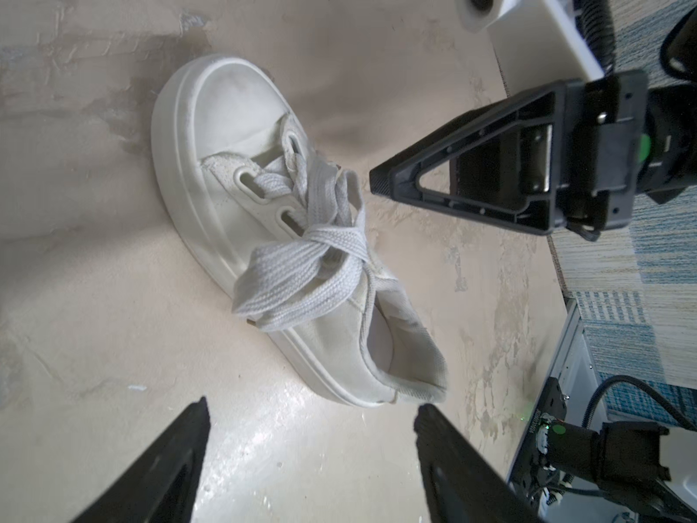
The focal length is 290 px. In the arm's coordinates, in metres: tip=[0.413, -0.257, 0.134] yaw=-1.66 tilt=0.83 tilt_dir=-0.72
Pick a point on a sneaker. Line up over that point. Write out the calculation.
Sneaker: at (269, 225)
Going straight down, the gripper lands at: (210, 365)
Gap right in the picture ≈ 0.012 m
Gap up in the picture ≈ 0.077 m
Picture right, in the arm's axes = (cos(yaw), sin(yaw)) = (cos(-1.66), sin(-1.66)) = (-0.089, -0.996)
Picture up, in the arm's axes = (-sin(yaw), cos(yaw)) = (0.996, -0.089)
Move = gap right * picture right + gap up * picture up = 0.012 * (-0.089, -0.996) + 0.077 * (0.996, -0.089) = (0.076, -0.019) m
New position = tip + move = (0.413, -0.257) + (0.076, -0.019) = (0.489, -0.276) m
Length of the move = sqrt(0.076^2 + (-0.019)^2) = 0.078 m
Lined up before the move (within 0.02 m)? 0.078 >= 0.02, so no
